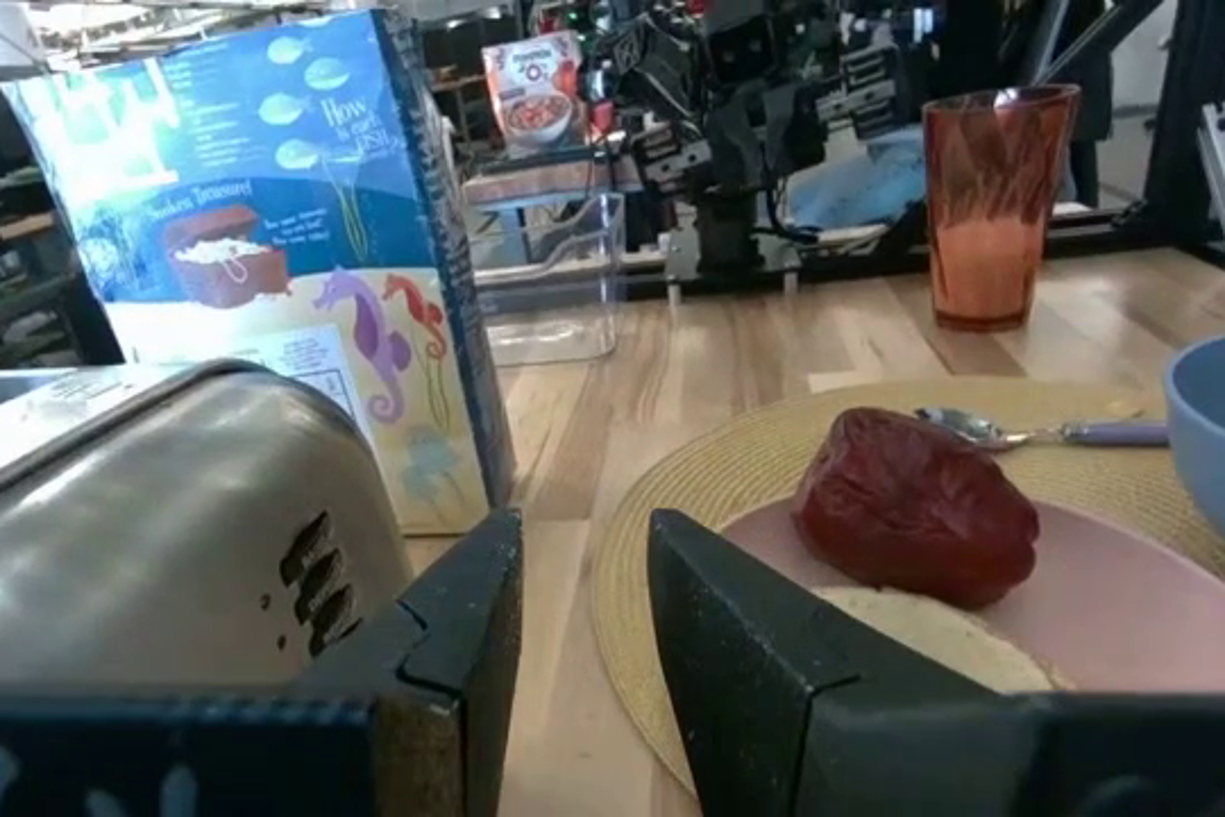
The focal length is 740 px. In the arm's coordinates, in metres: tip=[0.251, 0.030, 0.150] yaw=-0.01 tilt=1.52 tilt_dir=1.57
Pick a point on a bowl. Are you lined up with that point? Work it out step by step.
Bowl: at (1205, 386)
Spot straight below the gripper: below the image
Error right in the image ~ 0.273 m
Error up in the image ~ 0.207 m
Image right, in the arm's axes = (cos(yaw), sin(yaw)) = (cos(-0.01), sin(-0.01)) = (1.000, -0.010)
Image up, in the arm's axes = (-sin(yaw), cos(yaw)) = (0.010, 1.000)
Move = error right * image right + error up * image up = 0.273 * (1.000, -0.010) + 0.207 * (0.010, 1.000) = (0.275, 0.204) m
Goal = tip + move = (0.251, 0.030) + (0.275, 0.204) = (0.526, 0.234) m
Distance to move = sqrt(0.275**2 + 0.204**2) = 0.342 m
Lined up (within 0.02 m)? 0.342 >= 0.02, so no
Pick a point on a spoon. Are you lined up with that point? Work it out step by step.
Spoon: at (1144, 432)
Spot straight below the gripper: below the image
Error right in the image ~ 0.291 m
Error up in the image ~ 0.257 m
Image right, in the arm's axes = (cos(yaw), sin(yaw)) = (cos(-0.01), sin(-0.01)) = (1.000, -0.010)
Image up, in the arm's axes = (-sin(yaw), cos(yaw)) = (0.010, 1.000)
Move = error right * image right + error up * image up = 0.291 * (1.000, -0.010) + 0.257 * (0.010, 1.000) = (0.294, 0.254) m
Goal = tip + move = (0.251, 0.030) + (0.294, 0.254) = (0.545, 0.284) m
Distance to move = sqrt(0.294**2 + 0.254**2) = 0.389 m
Lined up (within 0.02 m)? 0.389 >= 0.02, so no
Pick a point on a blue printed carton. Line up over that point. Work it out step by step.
Blue printed carton: at (241, 155)
Spot straight below the gripper: below the image
Error right in the image ~ -0.136 m
Error up in the image ~ 0.270 m
Image right, in the arm's axes = (cos(yaw), sin(yaw)) = (cos(-0.01), sin(-0.01)) = (1.000, -0.010)
Image up, in the arm's axes = (-sin(yaw), cos(yaw)) = (0.010, 1.000)
Move = error right * image right + error up * image up = -0.136 * (1.000, -0.010) + 0.270 * (0.010, 1.000) = (-0.133, 0.271) m
Goal = tip + move = (0.251, 0.030) + (-0.133, 0.271) = (0.118, 0.301) m
Distance to move = sqrt((-0.133)**2 + 0.271**2) = 0.302 m
Lined up to begin with (within 0.02 m)? 0.302 >= 0.02, so no
